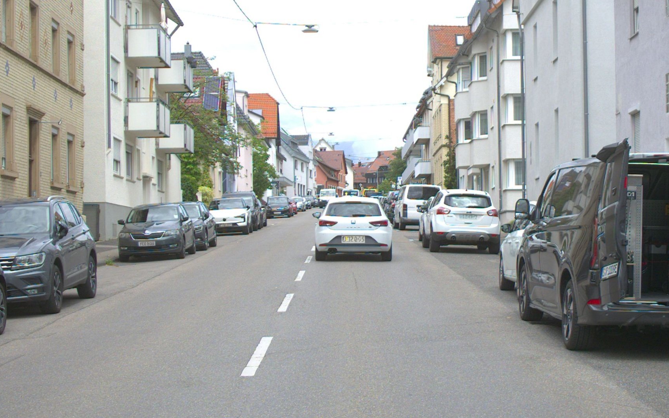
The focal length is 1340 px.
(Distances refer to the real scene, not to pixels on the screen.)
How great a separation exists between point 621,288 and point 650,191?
134 cm

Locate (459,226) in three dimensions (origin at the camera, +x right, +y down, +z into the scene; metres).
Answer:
(3.24, 0.44, 34.80)

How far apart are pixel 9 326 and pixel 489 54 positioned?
163 ft

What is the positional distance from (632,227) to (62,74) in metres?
28.5

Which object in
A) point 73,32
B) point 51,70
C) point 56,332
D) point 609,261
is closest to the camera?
point 609,261

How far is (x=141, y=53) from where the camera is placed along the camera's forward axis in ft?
169

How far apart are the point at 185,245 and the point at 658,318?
2275 centimetres

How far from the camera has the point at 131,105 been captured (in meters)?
50.0

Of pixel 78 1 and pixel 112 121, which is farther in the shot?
pixel 112 121

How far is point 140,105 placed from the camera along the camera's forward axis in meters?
51.4

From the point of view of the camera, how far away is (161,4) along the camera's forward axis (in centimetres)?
5842

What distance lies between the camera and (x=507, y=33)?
60.2 m

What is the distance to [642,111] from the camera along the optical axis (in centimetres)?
2963

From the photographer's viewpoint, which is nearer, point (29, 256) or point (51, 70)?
point (29, 256)

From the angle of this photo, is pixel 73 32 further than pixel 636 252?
Yes

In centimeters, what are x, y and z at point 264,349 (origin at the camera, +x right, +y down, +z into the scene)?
(-70, 139, 1332)

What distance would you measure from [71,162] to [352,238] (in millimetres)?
13709

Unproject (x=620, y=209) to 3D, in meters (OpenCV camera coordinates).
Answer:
(2.58, 0.00, 12.07)

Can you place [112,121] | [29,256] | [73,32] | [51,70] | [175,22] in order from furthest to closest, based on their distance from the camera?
1. [175,22]
2. [112,121]
3. [73,32]
4. [51,70]
5. [29,256]

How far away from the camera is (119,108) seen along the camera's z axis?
47.6 m

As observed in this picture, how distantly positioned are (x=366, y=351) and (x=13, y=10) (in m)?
22.1

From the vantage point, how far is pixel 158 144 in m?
58.2

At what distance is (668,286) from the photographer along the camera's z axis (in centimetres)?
1465
